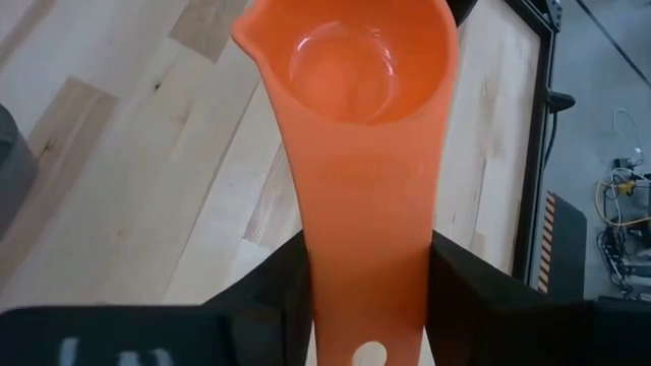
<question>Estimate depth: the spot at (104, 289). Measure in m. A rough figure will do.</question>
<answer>0.25 meters.</answer>
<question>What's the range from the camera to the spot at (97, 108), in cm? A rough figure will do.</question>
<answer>Somewhere near 26 centimeters.</answer>
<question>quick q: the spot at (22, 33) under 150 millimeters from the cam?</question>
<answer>No.</answer>
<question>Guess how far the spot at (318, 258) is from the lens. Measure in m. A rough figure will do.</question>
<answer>It's roughly 0.09 meters from the lens.</answer>
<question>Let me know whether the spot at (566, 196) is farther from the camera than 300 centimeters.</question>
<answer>No.</answer>
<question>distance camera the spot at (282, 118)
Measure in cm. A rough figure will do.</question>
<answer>The depth is 8 centimeters.</answer>
